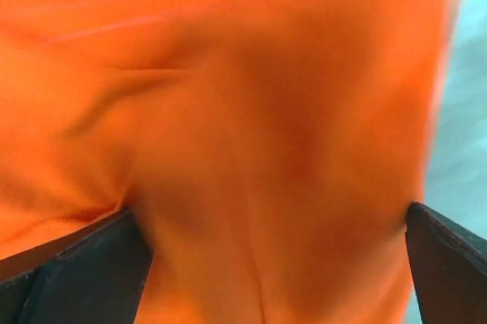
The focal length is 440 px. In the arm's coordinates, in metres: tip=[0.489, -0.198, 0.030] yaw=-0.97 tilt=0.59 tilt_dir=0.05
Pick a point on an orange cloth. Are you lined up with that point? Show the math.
Orange cloth: at (227, 75)
Going straight down, the gripper lands at: (269, 195)
Offset right in the picture ≈ -0.013 m
Offset up in the picture ≈ 0.044 m
Picture right, in the arm's axes = (cos(yaw), sin(yaw)) = (cos(-0.97), sin(-0.97)) = (0.565, -0.825)
Picture up, in the arm's axes = (-sin(yaw), cos(yaw)) = (0.825, 0.565)
Move = offset right * picture right + offset up * picture up = -0.013 * (0.565, -0.825) + 0.044 * (0.825, 0.565) = (0.029, 0.036) m
New position = tip + move = (0.489, -0.198) + (0.029, 0.036) = (0.518, -0.162) m
Length of the move = sqrt(0.029^2 + 0.036^2) = 0.046 m
Lined up (within 0.02 m)? 0.046 >= 0.02, so no
